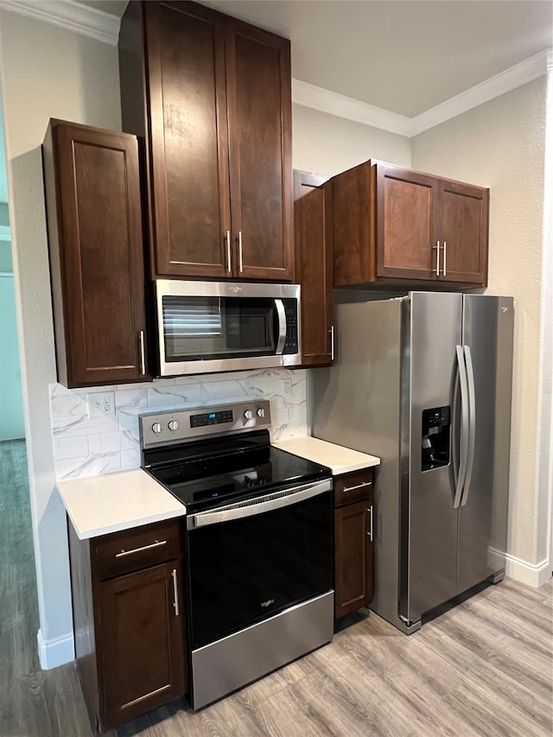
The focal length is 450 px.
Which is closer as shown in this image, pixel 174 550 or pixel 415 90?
pixel 174 550

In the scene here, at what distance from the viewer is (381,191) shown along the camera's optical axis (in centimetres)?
226

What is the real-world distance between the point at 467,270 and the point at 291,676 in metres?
2.33

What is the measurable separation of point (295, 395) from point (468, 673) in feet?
5.24

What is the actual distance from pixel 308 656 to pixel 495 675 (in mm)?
831

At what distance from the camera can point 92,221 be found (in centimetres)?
176

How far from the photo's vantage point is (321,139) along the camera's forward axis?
2.81 meters

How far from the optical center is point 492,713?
5.90 ft

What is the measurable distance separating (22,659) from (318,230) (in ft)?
8.43

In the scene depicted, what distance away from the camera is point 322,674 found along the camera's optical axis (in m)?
2.00

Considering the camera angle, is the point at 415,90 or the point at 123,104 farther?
the point at 415,90

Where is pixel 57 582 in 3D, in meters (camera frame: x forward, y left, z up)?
(2.09, 1.02, -1.00)

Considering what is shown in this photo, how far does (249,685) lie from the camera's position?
6.38 feet

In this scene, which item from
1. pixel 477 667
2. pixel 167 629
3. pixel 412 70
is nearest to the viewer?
pixel 167 629

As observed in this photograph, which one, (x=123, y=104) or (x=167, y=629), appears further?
(x=123, y=104)

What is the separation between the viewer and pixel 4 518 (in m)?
3.66

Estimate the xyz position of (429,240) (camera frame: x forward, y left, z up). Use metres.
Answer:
(2.48, -0.84, 0.71)

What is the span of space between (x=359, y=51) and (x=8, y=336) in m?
5.66

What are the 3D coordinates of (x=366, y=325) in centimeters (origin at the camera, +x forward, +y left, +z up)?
(232, -47, 22)

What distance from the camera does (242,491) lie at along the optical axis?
6.15ft

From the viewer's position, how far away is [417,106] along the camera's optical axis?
2.93 meters

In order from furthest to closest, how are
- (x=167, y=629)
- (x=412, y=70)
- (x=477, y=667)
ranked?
1. (x=412, y=70)
2. (x=477, y=667)
3. (x=167, y=629)

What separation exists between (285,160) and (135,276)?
37.2 inches
